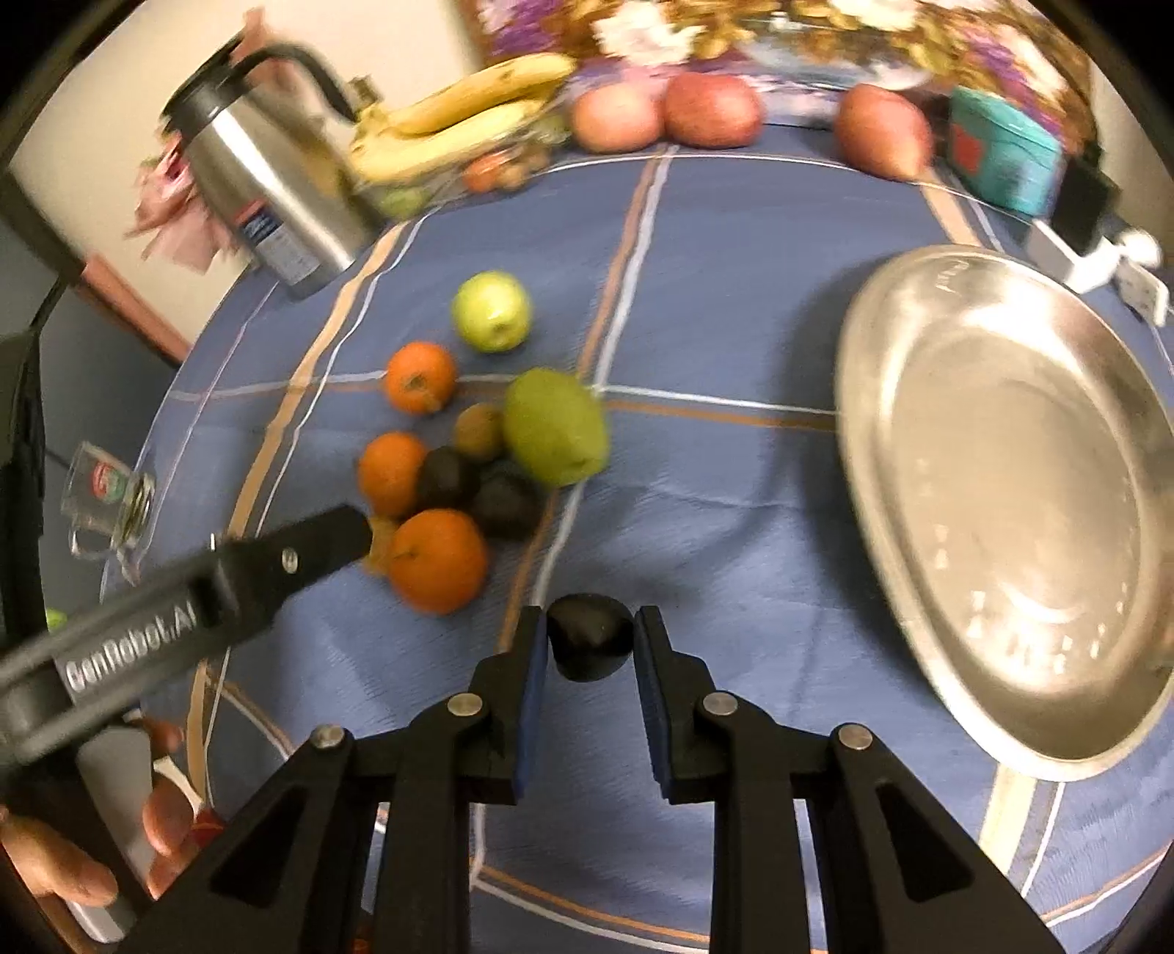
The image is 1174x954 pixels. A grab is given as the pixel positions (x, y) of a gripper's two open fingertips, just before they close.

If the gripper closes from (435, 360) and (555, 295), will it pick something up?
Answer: No

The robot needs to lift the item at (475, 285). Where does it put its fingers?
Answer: [[447, 331], [564, 298]]

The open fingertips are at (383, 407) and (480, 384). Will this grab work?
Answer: Yes

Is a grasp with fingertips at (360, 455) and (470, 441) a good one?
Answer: No

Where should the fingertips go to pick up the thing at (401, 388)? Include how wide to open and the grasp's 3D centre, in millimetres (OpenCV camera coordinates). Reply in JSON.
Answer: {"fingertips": [[382, 395], [486, 382]], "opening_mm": 67, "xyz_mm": [-78, -58, 212]}

